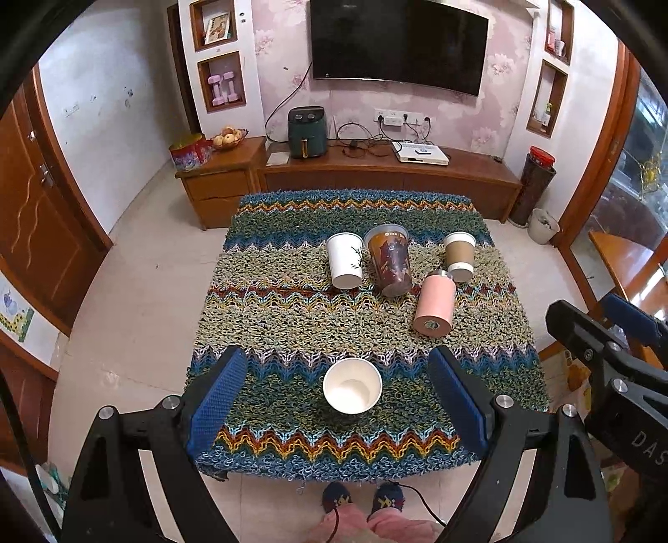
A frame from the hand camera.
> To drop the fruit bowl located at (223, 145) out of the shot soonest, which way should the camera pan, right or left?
Right
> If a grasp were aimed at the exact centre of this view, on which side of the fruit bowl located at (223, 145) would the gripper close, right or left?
Right
